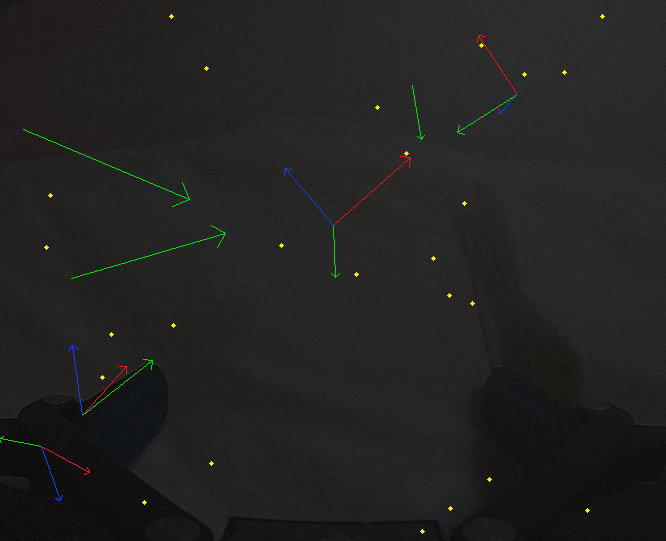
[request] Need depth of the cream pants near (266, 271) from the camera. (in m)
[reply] roughly 0.185 meters
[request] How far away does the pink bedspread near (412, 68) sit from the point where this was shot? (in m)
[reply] roughly 0.360 meters
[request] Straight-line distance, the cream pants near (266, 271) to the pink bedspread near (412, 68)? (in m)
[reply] roughly 0.239 meters
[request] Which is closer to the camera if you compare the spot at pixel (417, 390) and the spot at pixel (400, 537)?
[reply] the spot at pixel (400, 537)
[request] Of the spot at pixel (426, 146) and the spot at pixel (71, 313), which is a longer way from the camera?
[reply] the spot at pixel (426, 146)
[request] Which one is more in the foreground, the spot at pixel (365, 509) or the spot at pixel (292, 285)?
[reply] the spot at pixel (365, 509)
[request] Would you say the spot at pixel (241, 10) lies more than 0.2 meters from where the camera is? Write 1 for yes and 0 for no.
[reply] 1
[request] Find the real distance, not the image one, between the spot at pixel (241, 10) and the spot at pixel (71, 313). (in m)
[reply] roughly 0.398 meters
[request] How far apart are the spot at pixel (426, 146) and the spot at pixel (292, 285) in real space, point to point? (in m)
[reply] roughly 0.097 meters
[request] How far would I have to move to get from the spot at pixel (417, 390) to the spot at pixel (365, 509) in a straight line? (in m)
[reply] roughly 0.041 meters
